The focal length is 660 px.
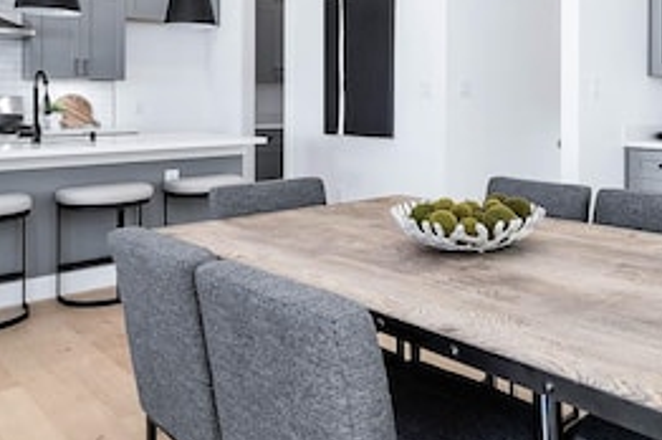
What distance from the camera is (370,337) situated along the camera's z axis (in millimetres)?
1077

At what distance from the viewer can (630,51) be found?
12.3 ft

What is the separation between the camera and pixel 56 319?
4030 millimetres

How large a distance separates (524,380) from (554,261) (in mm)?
616

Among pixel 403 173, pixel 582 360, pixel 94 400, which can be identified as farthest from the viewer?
pixel 403 173

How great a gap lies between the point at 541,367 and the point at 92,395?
2.39m

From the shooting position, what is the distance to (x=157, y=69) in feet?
22.2

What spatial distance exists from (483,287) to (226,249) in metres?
0.80

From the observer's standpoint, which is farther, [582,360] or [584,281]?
[584,281]

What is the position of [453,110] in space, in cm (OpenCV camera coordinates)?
(83, -73, 428)

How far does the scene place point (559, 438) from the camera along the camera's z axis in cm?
126

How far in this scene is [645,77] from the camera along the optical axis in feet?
12.9

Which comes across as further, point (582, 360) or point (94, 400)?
point (94, 400)

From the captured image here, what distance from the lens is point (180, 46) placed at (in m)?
6.86

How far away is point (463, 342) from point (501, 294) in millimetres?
265

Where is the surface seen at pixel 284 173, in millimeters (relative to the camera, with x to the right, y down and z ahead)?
(-357, -466, 6277)

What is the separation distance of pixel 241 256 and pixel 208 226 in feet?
1.50

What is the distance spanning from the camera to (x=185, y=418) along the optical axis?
5.51 feet

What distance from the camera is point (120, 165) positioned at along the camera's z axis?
14.5 feet

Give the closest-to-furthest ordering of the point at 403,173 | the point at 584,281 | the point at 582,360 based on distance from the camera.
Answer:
1. the point at 582,360
2. the point at 584,281
3. the point at 403,173

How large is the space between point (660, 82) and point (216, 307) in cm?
379

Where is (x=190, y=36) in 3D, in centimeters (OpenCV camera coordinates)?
(-133, -188, 689)
